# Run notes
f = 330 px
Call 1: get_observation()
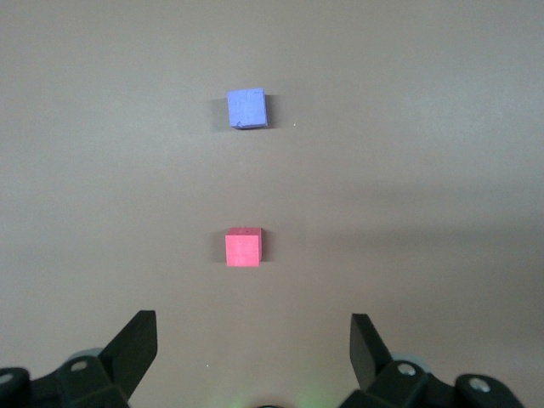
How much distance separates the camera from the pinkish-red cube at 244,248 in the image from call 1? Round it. 60 cm
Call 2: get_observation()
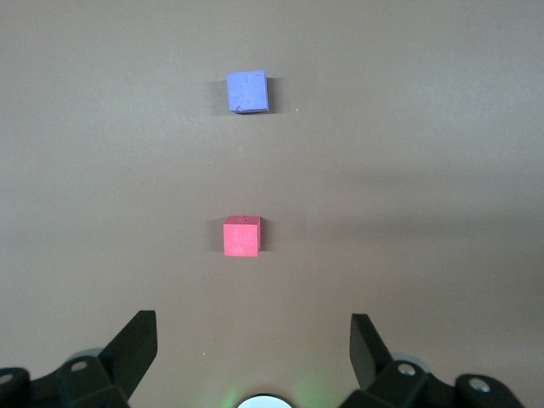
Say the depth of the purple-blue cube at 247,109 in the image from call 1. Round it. 55 cm
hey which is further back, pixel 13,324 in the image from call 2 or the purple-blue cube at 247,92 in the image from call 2 Pixel 13,324 in the image from call 2
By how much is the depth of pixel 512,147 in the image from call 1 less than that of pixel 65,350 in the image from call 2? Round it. 10 cm
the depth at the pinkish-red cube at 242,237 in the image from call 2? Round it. 58 cm
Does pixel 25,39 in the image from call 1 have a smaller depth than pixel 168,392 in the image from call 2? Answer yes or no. Yes
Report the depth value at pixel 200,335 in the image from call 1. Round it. 69 cm
